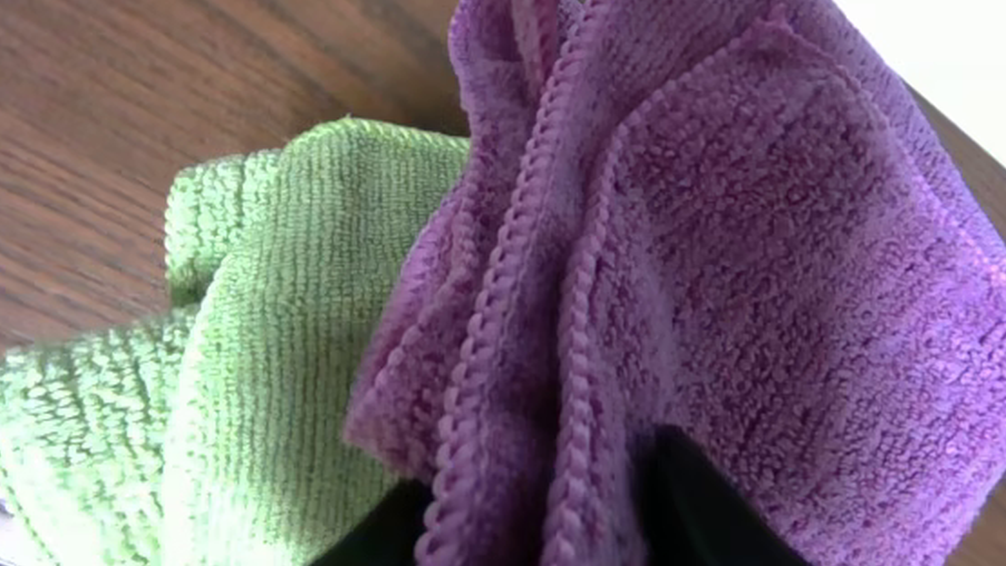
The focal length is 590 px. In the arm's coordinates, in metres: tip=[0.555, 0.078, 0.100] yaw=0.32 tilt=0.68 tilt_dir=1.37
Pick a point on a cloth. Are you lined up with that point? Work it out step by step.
Cloth: pixel (711, 262)
Going straight down, the gripper lands at: (555, 452)
Gap right in the picture ≈ 0.028 m
Gap up in the picture ≈ 0.032 m
Picture right, in the arm's axes = (cos(yaw), sin(yaw)) = (cos(0.32), sin(0.32)) = (0.949, 0.315)
Picture up, in the arm's axes = (-sin(yaw), cos(yaw)) = (-0.315, 0.949)
Move = gap right × picture right + gap up × picture up = 0.028 × (0.949, 0.315) + 0.032 × (-0.315, 0.949) = (0.016, 0.039) m
New position = tip + move = (0.555, 0.078) + (0.016, 0.039) = (0.571, 0.117) m
Length of the move = √(0.016² + 0.039²) = 0.042 m
Lined up (within 0.02 m)? 0.042 ≥ 0.02, so no
